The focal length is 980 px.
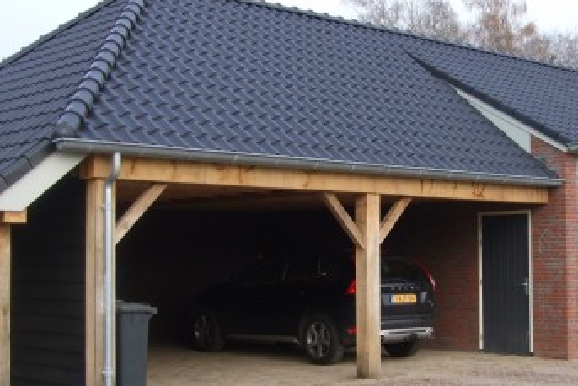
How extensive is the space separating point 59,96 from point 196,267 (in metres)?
7.92

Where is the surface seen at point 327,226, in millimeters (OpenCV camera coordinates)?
(694, 602, 17578)

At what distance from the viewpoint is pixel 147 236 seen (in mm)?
17985

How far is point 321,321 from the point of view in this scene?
14.0 meters

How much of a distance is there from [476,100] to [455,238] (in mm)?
2291

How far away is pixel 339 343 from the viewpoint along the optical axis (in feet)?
44.9

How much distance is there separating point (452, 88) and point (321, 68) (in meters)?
2.81

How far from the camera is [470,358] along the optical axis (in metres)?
14.5

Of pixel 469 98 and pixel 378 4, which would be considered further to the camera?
pixel 378 4

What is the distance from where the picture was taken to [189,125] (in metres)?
10.9

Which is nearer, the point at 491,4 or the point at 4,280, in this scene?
the point at 4,280

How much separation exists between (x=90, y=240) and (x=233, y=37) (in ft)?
17.4

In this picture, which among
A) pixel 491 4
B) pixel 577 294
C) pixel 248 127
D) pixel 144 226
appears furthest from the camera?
pixel 491 4

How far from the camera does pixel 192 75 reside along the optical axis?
1250 centimetres

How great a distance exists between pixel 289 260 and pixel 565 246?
13.4ft

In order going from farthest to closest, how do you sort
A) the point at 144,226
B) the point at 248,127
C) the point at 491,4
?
the point at 491,4 > the point at 144,226 > the point at 248,127

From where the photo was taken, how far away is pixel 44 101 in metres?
11.2

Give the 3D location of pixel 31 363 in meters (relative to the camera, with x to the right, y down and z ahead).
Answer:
(-2.82, 1.87, 10.95)

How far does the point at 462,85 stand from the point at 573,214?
308cm

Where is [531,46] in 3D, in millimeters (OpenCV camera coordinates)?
(11093, -6714, 44618)

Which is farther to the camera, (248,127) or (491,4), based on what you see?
(491,4)

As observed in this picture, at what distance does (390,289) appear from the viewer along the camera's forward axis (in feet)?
44.8

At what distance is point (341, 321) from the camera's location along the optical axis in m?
13.7
